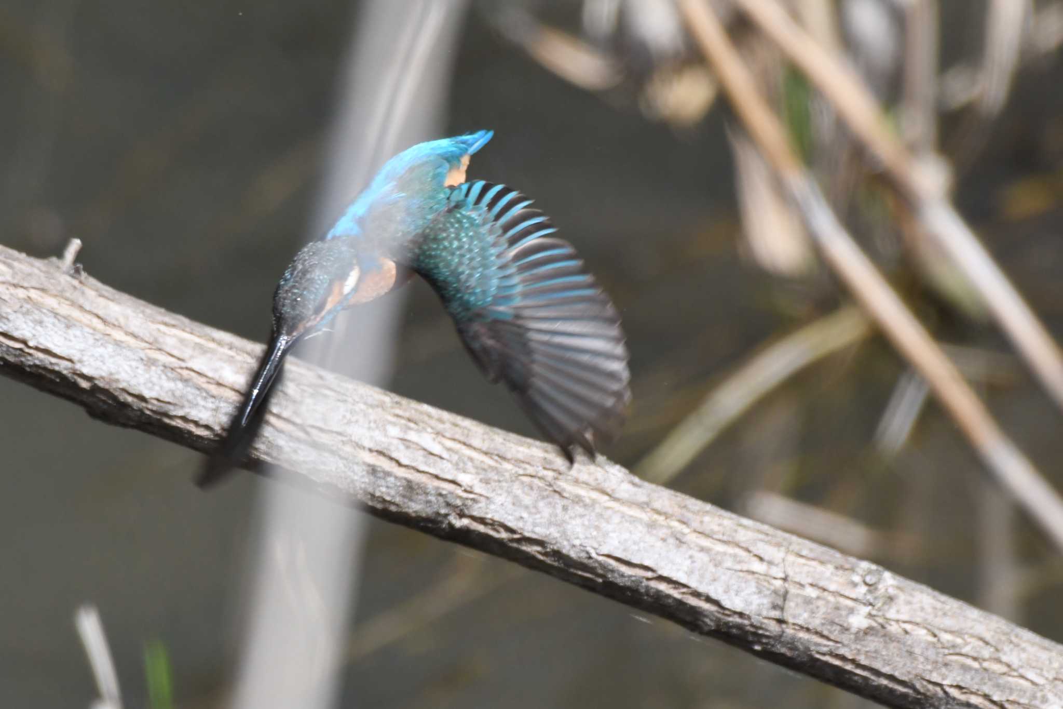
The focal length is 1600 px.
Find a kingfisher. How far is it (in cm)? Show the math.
Location: (474, 287)
Edge pixels: (292, 262), (621, 332)
Apparent size = sqrt((621 - 292)^2 + (332 - 262)^2) = 336 px
Physical size: about 9.3 cm
Distance from the camera = focal length * physical size / apparent size = 1600 * 9.3 / 336 = 44.3 cm
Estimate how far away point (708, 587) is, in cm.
47.4
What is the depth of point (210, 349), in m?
0.461
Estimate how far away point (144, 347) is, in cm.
45.4
